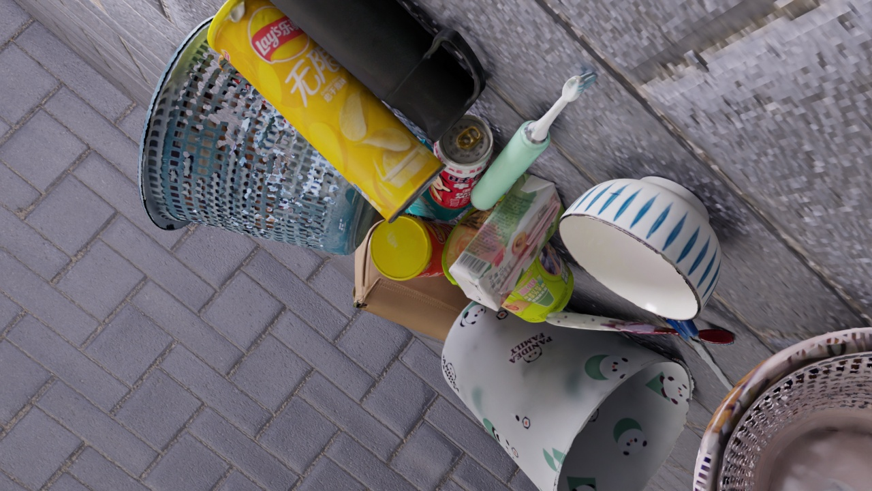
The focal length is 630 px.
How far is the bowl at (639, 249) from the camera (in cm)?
45.4
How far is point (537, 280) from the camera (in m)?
0.632
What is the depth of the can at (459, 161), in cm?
61.1
